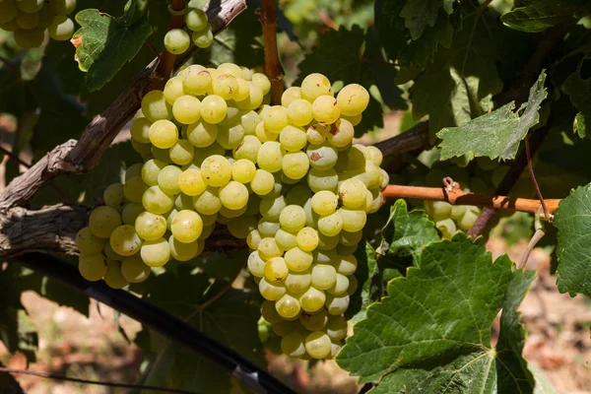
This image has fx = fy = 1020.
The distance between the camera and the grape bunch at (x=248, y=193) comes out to 57 cm.
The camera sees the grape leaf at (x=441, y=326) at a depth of 56 cm.
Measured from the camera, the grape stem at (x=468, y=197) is 61 cm away.
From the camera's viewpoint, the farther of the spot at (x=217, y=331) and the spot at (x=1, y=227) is the spot at (x=217, y=331).
